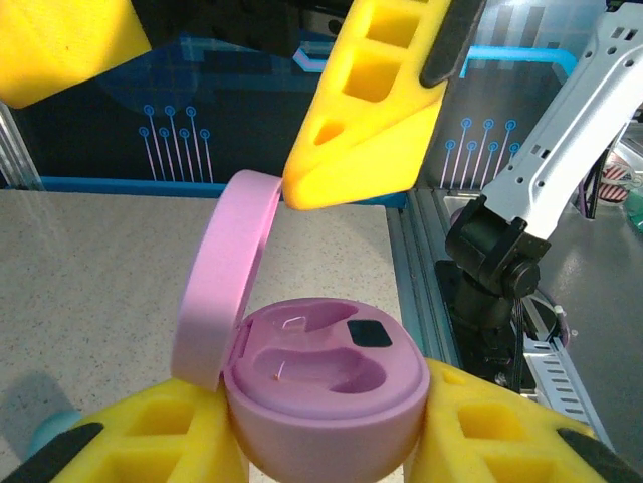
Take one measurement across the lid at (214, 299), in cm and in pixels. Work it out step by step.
Real size ≈ 3.8 cm
Edges: (188, 382), (256, 172)
Size in the image = √((256 - 188)² + (382 - 172)²) = 221 px
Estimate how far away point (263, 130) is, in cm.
67.3
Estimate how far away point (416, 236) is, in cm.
60.9
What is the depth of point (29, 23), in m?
0.104
